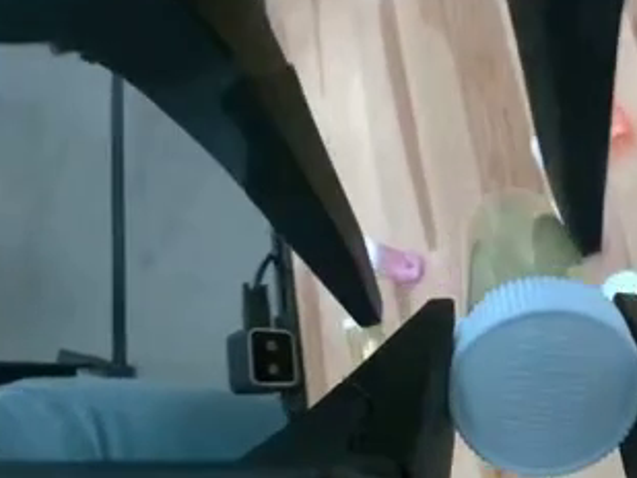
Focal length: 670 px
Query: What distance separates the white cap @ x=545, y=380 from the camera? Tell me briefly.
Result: 3.3 in.
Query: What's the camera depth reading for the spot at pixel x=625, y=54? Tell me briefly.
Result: About 16.1 in from the camera.
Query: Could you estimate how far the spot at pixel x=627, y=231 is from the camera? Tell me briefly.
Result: 15.3 in, roughly.
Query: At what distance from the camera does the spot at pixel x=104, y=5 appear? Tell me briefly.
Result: 4.0 in.
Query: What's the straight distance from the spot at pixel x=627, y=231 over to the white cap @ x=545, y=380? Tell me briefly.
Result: Straight line: 13.6 in.
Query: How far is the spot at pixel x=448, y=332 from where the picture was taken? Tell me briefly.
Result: Approximately 3.6 in.
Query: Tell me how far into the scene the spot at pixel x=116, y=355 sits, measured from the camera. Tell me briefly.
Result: Roughly 84.3 in.
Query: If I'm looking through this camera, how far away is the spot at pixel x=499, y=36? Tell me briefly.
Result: Roughly 18.9 in from the viewpoint.
